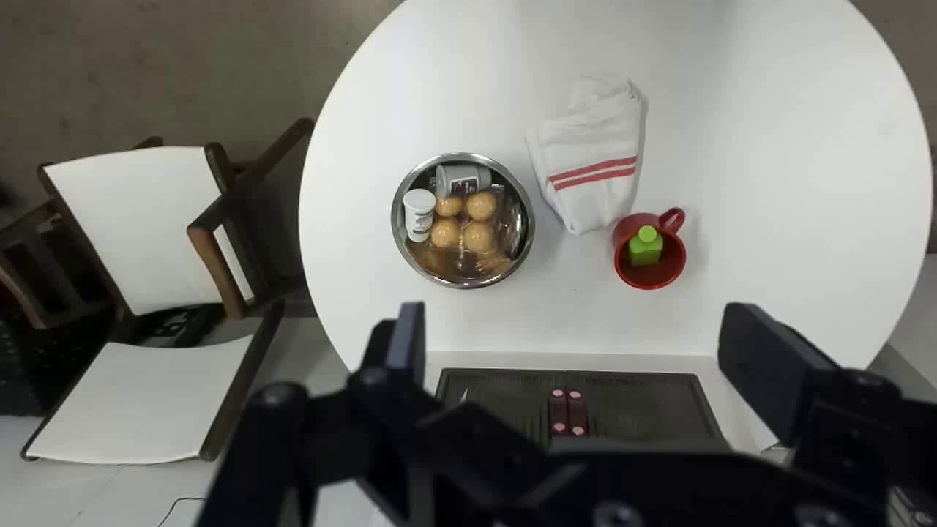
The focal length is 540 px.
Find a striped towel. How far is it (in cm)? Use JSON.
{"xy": [596, 143], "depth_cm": 73.4}
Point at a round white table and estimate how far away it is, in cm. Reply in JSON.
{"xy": [790, 182], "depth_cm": 72.8}
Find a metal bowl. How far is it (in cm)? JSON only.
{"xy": [463, 284], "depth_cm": 78.2}
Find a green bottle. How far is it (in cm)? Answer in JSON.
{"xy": [644, 250], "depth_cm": 72.6}
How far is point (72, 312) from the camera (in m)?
1.495
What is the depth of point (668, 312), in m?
0.831
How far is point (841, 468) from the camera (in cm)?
8.4
